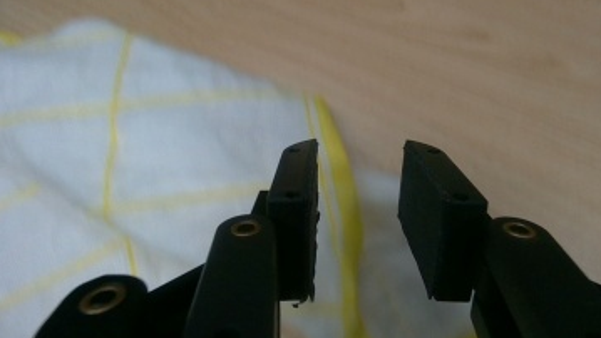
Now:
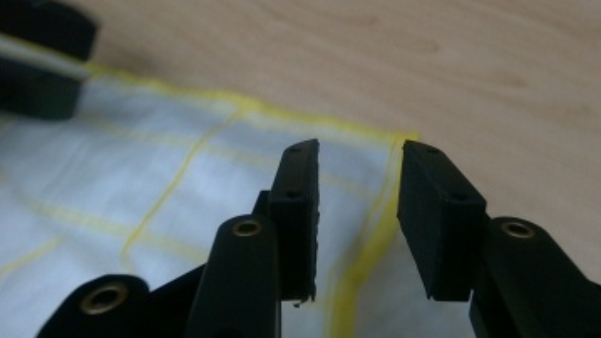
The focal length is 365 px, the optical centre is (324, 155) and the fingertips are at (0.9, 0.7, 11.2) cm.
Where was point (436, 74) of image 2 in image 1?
[401, 32]
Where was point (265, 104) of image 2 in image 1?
[231, 70]
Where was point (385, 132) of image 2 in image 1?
[349, 90]
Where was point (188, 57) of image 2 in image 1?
[154, 24]
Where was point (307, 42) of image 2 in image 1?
[273, 7]
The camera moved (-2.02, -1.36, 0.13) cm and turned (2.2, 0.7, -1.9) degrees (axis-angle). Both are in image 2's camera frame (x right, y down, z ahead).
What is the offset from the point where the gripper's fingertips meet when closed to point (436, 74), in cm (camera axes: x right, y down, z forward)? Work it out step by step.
In image 1: (401, 32)
Lens distortion: small
With the camera's turn undone = (401, 32) rotated by (-2.2, -0.7, 1.9) degrees = (399, 50)
Disparity in x = 399 - 436 = -37 px
Pixels from centre = 399 - 324 = 75 px
Depth = (focal length * move right - pixels from centre * move ahead) / disparity = (365 * (-2.02) - 75 * 0.13) / (-37) = (-737.3 - 9.75) / (-37) = -747.05 / (-37) = 20.2 cm
Right of the camera = (x - centre x) * depth / focal length = (436 - 324) * 20.2 / 365 = 6.2 cm
Down from the camera = (y - centre y) * depth / focal length = (74 - 155) * 20.2 / 365 = -4.5 cm
From the fingertips = (right, down, depth) - fingertips = (6.2, -4.5, 20.2) - (0.9, 0.7, 11.2) = (5.3, -5.2, 9.0) cm
Between the fingers? no
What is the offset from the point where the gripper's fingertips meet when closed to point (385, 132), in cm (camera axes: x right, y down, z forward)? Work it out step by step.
In image 1: (349, 90)
Lens distortion: small
With the camera's turn undone = (349, 90) rotated by (-2.2, -0.7, 1.9) degrees = (346, 105)
Disparity in x = 346 - 385 = -39 px
Pixels from centre = 346 - 324 = 22 px
Depth = (focal length * move right - pixels from centre * move ahead) / disparity = (365 * (-2.02) - 22 * 0.13) / (-39) = (-737.3 - 2.86) / (-39) = -740.16 / (-39) = 19.0 cm
Right of the camera = (x - centre x) * depth / focal length = (385 - 324) * 19.0 / 365 = 3.2 cm
Down from the camera = (y - centre y) * depth / focal length = (132 - 155) * 19.0 / 365 = -1.2 cm
From the fingertips = (right, down, depth) - fingertips = (3.2, -1.2, 19.0) - (0.9, 0.7, 11.2) = (2.3, -1.9, 7.8) cm
Between the fingers? no
